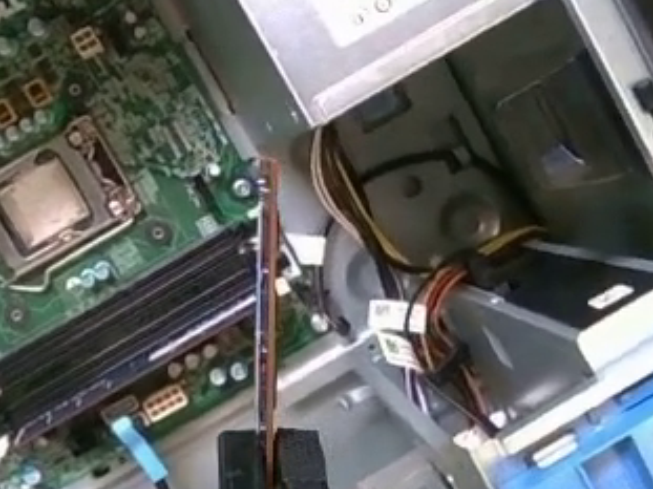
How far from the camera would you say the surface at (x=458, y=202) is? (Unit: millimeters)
411 millimetres
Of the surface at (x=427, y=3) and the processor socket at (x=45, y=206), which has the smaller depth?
the surface at (x=427, y=3)
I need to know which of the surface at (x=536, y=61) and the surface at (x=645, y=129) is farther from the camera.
the surface at (x=536, y=61)
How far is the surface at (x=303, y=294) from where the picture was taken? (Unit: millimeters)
388 millimetres
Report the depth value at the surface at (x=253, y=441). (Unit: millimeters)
161 millimetres
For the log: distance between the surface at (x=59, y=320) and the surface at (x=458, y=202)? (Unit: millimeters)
197 millimetres
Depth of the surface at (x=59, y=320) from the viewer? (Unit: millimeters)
368 millimetres
